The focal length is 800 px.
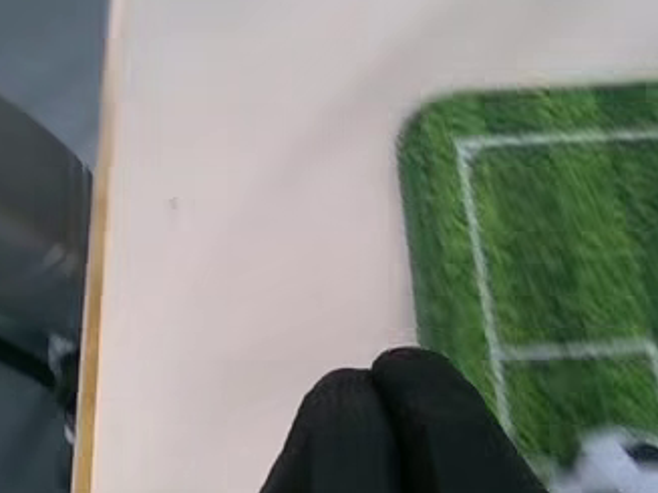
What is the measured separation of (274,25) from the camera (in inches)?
8.04

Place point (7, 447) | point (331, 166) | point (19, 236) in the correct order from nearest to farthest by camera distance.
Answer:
1. point (331, 166)
2. point (19, 236)
3. point (7, 447)

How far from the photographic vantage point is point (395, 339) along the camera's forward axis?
15.7 cm

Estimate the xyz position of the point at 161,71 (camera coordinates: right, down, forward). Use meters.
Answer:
(-0.040, -0.041, 0.196)

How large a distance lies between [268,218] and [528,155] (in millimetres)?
58

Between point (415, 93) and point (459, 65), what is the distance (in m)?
0.014

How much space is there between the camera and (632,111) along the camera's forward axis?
0.180 metres

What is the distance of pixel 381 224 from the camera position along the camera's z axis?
0.564 feet

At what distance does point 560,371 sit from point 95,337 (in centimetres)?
9.1

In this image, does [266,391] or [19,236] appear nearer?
[266,391]

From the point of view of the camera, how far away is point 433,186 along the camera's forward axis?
6.79 inches

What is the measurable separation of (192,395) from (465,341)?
0.054 meters

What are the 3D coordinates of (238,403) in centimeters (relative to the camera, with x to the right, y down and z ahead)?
(-1.7, 3.0, 15.1)

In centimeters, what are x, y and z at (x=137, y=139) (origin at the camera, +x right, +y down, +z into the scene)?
(-4.3, -2.4, 18.5)

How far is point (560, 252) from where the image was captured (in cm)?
16.4

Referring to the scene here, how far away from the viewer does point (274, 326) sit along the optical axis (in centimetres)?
16.0

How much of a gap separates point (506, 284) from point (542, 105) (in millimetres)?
47

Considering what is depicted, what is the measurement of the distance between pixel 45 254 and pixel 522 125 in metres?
0.321

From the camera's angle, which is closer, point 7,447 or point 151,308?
point 151,308

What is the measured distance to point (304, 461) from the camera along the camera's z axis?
2.87 inches

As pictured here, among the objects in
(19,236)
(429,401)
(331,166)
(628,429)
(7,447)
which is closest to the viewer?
(429,401)

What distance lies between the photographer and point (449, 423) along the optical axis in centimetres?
7.4

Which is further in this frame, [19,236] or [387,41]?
[19,236]
